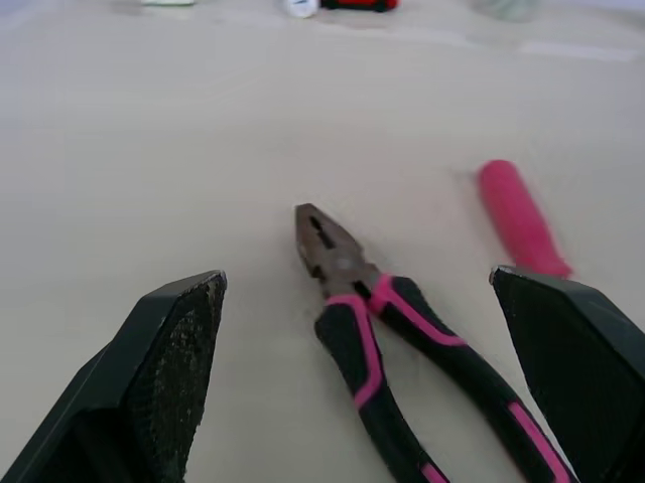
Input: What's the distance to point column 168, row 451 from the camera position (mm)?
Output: Approximately 65 millimetres.
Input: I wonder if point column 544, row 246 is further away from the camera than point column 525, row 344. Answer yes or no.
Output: Yes.
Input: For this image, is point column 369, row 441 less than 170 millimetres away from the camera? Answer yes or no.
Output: Yes.
